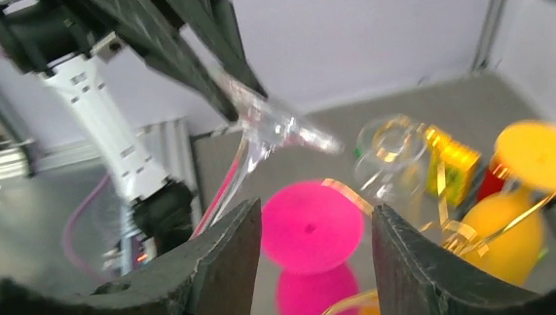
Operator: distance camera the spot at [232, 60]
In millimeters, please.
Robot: Roughly 172 mm.
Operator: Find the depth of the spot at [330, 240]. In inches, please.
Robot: Approximately 11.5 in.
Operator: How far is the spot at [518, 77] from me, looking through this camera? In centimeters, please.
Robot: That's 90.1 cm.
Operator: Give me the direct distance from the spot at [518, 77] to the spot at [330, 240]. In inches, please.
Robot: It's about 32.7 in.
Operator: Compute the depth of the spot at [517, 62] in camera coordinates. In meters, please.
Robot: 0.896 m or so.
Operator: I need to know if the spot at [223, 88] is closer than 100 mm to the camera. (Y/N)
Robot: N
